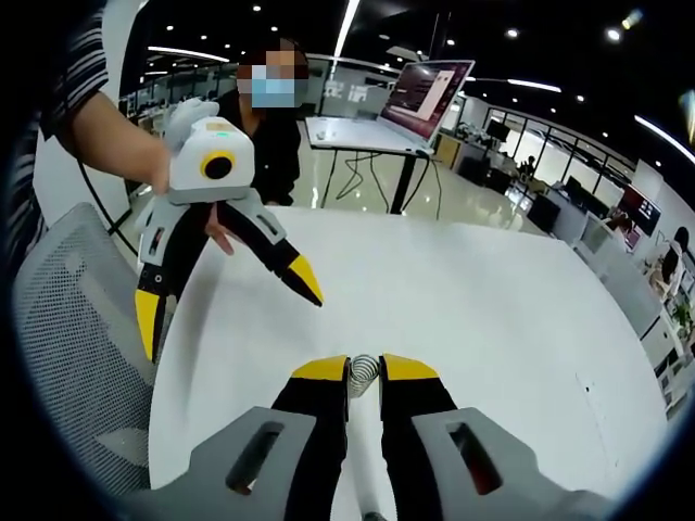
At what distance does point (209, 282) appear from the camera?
26.3 centimetres

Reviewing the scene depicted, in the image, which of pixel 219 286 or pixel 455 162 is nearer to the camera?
pixel 219 286

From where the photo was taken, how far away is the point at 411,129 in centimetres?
48.8

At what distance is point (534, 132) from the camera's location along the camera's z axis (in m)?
3.52

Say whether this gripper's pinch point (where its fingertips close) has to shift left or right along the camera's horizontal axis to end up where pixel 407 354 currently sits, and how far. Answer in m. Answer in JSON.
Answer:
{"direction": "right", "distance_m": 0.054}

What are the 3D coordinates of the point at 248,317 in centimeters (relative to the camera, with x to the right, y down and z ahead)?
(-12.4, 6.8, 23.8)

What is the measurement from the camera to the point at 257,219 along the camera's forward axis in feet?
0.62

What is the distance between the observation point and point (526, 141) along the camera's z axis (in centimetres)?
378.5

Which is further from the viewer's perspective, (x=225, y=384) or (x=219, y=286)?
(x=219, y=286)

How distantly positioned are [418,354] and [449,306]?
101mm

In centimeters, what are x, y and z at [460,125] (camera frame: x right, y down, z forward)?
(231.7, -295.1, 410.1)

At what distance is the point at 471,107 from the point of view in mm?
4285

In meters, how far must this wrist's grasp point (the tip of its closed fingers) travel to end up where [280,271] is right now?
0.12

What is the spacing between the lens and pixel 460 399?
19.5 centimetres

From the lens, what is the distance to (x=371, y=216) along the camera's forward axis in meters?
0.48

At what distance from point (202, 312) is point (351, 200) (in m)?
2.13

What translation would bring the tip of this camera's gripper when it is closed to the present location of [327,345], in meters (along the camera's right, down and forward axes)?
(-0.035, 0.031, 0.106)

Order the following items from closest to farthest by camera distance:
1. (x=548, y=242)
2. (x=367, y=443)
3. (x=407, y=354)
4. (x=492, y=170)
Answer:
(x=367, y=443)
(x=407, y=354)
(x=548, y=242)
(x=492, y=170)

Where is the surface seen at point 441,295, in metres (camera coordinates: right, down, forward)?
(0.126, 0.055, 0.323)

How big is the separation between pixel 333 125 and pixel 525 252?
610 millimetres

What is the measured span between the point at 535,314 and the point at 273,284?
44.4 centimetres

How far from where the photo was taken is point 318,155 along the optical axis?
3.29 m

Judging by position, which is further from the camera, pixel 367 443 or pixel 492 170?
pixel 492 170

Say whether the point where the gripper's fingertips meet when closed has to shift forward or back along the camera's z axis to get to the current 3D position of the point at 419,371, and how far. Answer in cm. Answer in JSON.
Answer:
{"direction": "back", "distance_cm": 3.9}

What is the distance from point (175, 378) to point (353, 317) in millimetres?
218

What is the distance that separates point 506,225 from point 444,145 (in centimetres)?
221.9

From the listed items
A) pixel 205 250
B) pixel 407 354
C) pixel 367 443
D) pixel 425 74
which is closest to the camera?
pixel 367 443
